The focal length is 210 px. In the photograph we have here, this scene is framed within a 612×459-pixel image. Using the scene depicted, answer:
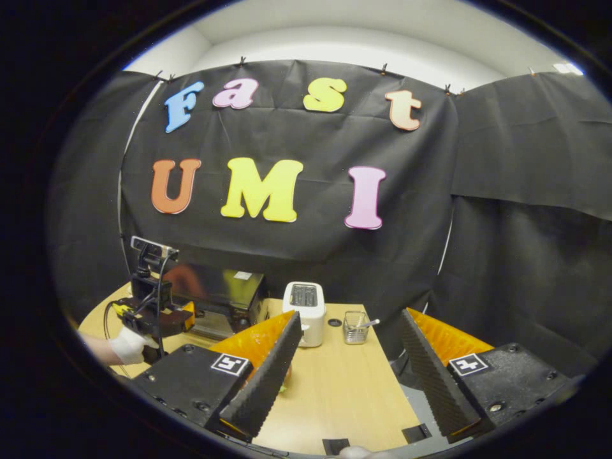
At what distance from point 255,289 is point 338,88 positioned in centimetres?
103.1

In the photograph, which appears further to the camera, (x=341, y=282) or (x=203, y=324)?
(x=341, y=282)

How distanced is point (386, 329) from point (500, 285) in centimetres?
68.1

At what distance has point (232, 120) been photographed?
2.620ft

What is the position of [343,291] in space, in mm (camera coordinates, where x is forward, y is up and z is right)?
(905, -333, 168)

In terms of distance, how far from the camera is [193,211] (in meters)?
0.870

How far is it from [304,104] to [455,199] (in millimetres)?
896

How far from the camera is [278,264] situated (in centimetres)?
89.7

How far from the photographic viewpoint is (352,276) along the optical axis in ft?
2.930

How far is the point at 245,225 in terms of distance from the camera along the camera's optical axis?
0.885m

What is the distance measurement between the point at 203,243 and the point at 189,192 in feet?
0.921

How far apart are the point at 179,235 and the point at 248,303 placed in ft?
2.147

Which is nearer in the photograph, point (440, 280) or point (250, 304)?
point (250, 304)

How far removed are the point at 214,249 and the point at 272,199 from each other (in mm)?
384

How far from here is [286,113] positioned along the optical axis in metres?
0.792

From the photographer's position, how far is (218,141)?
81.8 cm

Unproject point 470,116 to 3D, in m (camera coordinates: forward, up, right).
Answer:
(0.609, 0.672, 0.781)

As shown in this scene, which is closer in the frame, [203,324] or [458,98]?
[203,324]

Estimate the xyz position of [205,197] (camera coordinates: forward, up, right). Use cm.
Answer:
(86.5, 17.0, -48.0)

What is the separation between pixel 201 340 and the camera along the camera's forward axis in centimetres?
49.2

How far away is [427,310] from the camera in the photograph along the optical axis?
0.858 metres
